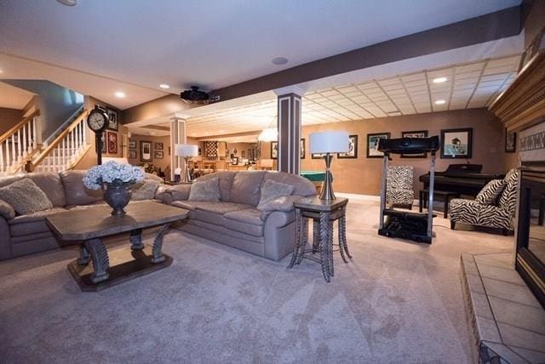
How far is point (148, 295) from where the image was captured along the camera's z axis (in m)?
1.94

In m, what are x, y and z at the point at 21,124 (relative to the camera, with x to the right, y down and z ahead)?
(-4.91, -1.13, 4.66)

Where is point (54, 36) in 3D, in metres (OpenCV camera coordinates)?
(-2.41, -1.60, 2.63)

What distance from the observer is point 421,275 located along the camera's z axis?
2.30 metres

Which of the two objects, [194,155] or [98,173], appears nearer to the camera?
[98,173]

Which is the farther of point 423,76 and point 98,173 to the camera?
point 423,76

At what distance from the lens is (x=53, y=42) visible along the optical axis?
9.05 feet

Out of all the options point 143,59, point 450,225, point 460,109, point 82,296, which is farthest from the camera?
point 460,109

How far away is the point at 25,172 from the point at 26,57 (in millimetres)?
2287

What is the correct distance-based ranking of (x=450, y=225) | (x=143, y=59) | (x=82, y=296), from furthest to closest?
(x=450, y=225)
(x=143, y=59)
(x=82, y=296)

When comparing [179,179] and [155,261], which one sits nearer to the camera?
[155,261]

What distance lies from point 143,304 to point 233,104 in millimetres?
3745

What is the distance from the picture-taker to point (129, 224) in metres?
2.07

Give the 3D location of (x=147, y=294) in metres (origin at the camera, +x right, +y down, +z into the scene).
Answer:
(-1.02, 0.93, 1.95)

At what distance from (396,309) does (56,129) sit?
8058 millimetres

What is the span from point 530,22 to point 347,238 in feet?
9.22

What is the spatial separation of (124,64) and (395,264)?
4345mm

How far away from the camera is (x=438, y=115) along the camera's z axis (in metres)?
5.92

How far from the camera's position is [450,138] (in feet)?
19.2

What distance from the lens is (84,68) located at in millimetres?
3518

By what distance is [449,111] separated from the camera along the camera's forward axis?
5.80 meters

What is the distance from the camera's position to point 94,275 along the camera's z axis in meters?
2.07

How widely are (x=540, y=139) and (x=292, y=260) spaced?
209 cm
